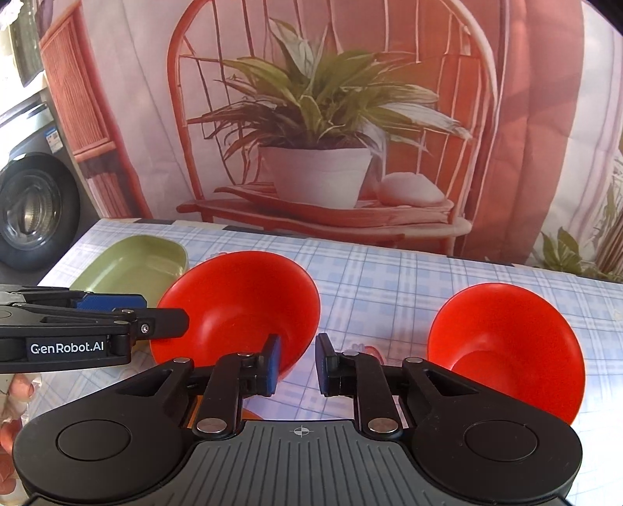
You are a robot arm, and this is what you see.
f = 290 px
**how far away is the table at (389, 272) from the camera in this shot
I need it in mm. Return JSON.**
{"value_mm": 269}

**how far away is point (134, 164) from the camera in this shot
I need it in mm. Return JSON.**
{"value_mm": 434}

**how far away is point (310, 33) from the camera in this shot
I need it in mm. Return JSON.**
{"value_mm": 235}

